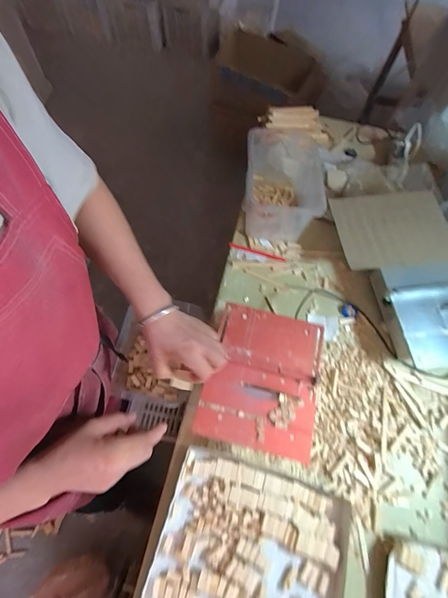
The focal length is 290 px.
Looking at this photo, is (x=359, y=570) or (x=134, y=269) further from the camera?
(x=359, y=570)

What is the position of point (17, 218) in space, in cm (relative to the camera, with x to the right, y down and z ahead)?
(-16.1, -6.3, 22.5)

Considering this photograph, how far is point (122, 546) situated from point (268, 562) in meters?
0.835

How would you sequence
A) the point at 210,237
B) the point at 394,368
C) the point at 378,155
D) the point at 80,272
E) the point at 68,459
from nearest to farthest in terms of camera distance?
the point at 80,272
the point at 68,459
the point at 394,368
the point at 378,155
the point at 210,237

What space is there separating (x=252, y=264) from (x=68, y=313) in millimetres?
531

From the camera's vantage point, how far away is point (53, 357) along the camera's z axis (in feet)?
0.892

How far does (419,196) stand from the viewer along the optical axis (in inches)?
28.00

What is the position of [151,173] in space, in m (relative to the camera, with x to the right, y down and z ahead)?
(-0.433, -0.751, 1.728)

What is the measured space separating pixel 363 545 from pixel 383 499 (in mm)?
85

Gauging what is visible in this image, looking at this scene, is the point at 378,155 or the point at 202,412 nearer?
the point at 202,412

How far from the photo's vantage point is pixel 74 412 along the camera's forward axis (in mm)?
415

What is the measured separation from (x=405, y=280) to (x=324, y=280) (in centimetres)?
17.7

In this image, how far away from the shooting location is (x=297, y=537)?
1.615ft

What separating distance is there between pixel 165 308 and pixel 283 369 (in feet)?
0.774

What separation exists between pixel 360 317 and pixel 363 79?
143.1 cm

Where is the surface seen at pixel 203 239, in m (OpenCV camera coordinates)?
(-0.121, -0.347, 1.673)

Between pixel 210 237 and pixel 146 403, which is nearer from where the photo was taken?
pixel 146 403

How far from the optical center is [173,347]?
16.74 inches

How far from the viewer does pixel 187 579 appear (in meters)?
0.457

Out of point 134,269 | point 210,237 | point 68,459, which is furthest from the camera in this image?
point 210,237

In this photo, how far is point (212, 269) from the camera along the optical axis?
165.0cm

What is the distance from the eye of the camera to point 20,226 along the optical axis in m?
0.227

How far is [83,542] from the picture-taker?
101.3 centimetres
